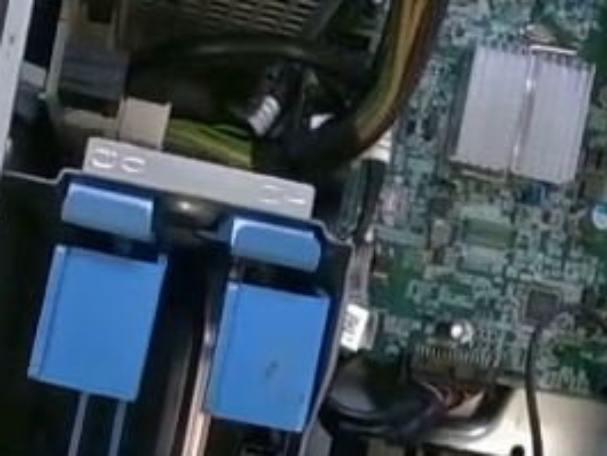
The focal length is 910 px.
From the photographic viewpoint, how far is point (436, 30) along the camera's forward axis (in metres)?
0.252

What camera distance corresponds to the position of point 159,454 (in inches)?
7.33

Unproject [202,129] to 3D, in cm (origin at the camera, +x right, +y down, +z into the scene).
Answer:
(-2.7, -2.5, 24.0)

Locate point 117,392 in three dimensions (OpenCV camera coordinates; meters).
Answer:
(-0.035, 0.031, 0.166)

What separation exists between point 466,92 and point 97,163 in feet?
0.602

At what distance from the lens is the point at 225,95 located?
1.056 ft

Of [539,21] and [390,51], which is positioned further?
[539,21]

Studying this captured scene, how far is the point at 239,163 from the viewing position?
0.799 feet

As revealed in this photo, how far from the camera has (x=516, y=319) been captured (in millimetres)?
334

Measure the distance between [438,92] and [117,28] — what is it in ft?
0.469

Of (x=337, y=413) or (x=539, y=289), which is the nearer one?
(x=337, y=413)

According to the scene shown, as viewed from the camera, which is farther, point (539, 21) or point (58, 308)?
point (539, 21)

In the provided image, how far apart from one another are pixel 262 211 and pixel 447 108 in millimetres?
172

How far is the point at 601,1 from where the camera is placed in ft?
1.141

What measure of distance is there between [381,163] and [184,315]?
3.81 inches

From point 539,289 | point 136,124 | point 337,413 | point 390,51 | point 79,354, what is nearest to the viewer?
point 79,354

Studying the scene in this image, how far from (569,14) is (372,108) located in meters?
0.129

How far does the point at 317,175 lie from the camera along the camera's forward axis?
25.3cm

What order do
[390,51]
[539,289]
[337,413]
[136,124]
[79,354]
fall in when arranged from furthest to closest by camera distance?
[539,289]
[337,413]
[390,51]
[136,124]
[79,354]

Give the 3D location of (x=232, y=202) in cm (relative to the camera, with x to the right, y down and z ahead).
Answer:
(-1.4, -0.5, 17.4)

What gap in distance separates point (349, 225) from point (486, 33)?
0.350 feet

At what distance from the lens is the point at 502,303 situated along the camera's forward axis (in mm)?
333

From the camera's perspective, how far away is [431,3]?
0.249 meters
